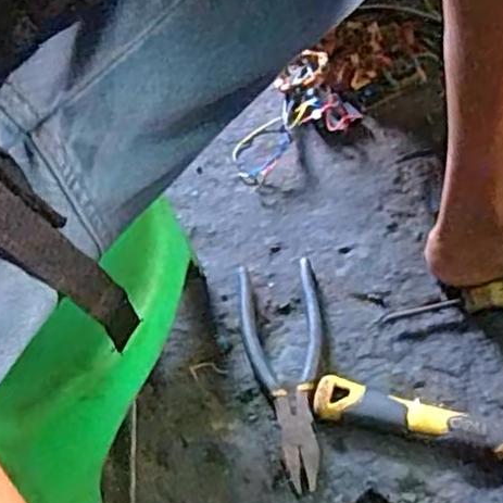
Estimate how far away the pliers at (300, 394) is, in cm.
58.7
